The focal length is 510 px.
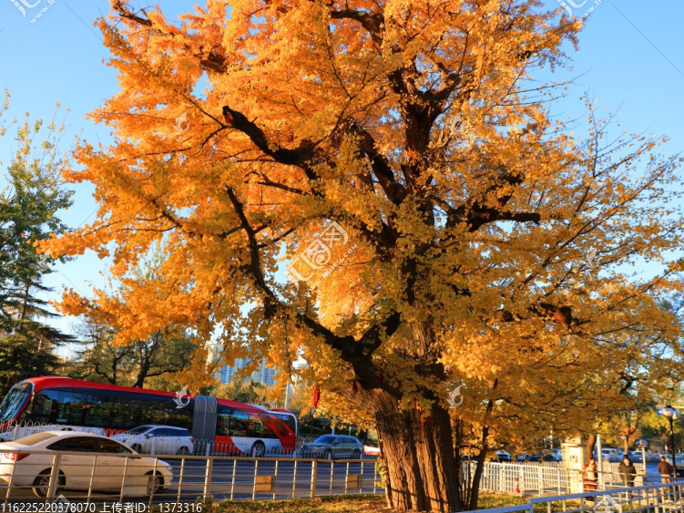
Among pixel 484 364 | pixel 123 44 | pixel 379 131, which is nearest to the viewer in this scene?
pixel 123 44

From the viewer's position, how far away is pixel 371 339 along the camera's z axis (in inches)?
359

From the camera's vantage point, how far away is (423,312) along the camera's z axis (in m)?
8.88

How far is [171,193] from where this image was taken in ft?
22.8

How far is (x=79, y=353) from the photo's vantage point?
1622 inches

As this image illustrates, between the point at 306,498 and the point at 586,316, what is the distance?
9.20 m

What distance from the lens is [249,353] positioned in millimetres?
7886

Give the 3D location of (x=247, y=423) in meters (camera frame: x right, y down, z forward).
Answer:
(-5.64, 9.90, 29.79)

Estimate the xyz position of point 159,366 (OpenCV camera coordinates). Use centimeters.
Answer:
(-1408, 851, 3847)

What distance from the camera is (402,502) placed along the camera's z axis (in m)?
10.8

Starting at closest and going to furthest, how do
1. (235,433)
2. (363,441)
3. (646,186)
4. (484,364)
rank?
(484,364) → (646,186) → (235,433) → (363,441)

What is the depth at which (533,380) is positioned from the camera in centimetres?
976

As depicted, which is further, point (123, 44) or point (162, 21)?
point (162, 21)

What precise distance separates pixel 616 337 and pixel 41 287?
44.6m

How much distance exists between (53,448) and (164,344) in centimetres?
2903

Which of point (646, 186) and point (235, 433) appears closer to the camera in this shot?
point (646, 186)

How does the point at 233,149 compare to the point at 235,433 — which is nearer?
the point at 233,149

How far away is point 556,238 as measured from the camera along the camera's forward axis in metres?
9.47

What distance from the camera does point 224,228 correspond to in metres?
7.13

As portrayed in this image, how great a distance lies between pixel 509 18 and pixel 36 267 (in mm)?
26766

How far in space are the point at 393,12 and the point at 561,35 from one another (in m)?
4.38

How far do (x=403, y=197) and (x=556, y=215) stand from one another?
10.5 ft

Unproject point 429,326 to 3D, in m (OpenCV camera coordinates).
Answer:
(1.99, 1.60, 11.67)
